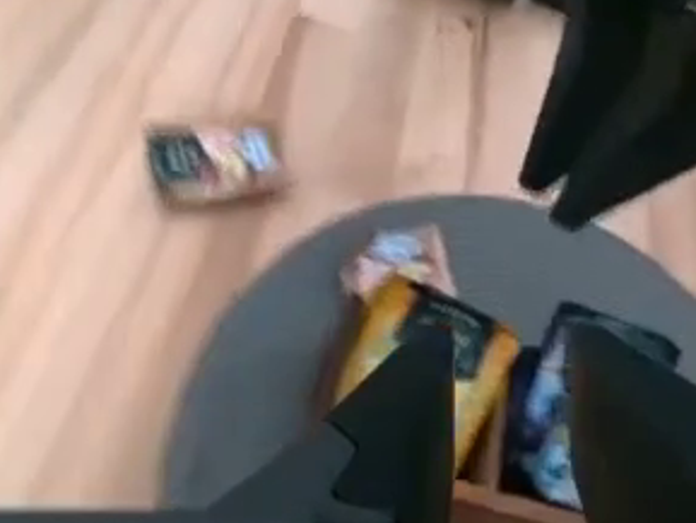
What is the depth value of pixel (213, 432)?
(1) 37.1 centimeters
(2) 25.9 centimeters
1
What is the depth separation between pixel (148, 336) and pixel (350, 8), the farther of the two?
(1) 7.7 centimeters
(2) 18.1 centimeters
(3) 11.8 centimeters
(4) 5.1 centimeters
2
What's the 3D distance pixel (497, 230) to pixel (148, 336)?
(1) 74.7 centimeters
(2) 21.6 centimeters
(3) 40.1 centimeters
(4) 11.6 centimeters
2
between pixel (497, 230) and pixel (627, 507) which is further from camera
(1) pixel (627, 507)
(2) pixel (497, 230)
2
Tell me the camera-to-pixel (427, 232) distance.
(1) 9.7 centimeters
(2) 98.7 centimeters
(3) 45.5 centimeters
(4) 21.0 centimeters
3
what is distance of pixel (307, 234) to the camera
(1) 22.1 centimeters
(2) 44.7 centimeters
2
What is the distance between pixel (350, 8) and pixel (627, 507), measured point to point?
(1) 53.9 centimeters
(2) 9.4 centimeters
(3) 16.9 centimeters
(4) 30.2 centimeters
1
